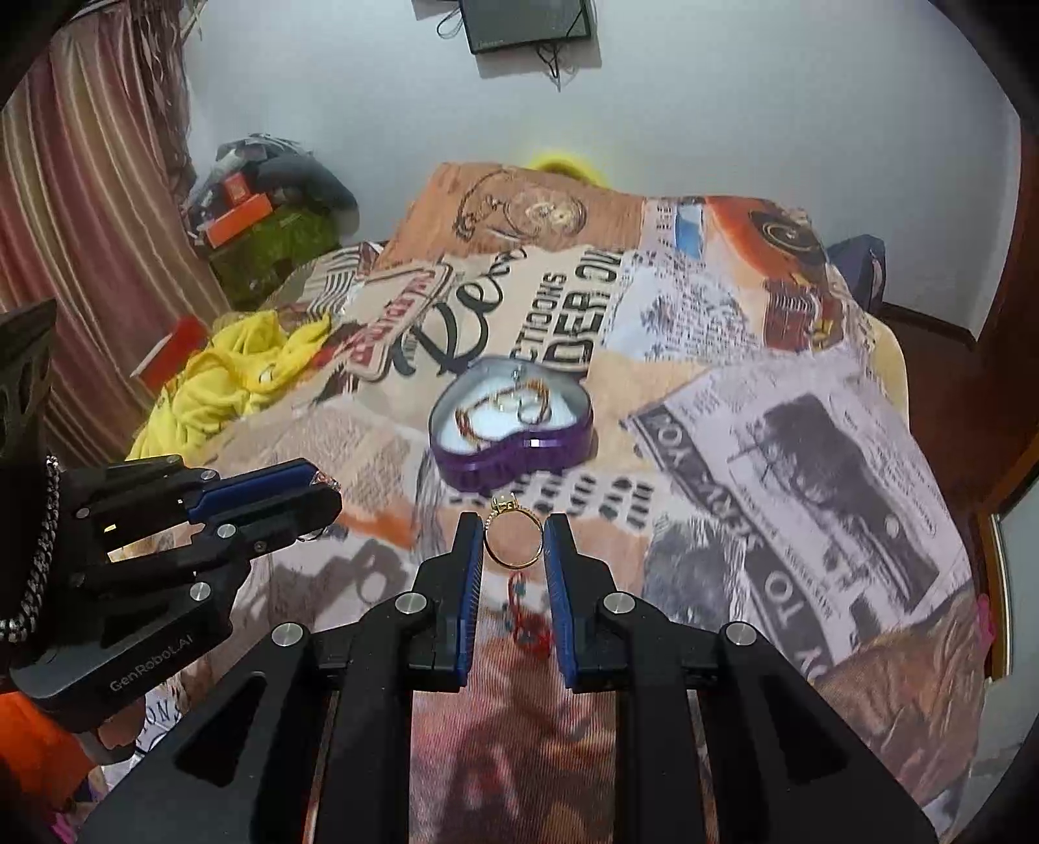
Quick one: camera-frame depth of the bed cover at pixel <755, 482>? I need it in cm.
20.9 cm.
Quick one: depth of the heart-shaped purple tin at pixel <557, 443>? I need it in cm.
23.4 cm.
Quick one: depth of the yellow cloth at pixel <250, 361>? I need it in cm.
55.2 cm.
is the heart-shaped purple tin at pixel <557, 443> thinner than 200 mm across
Yep.
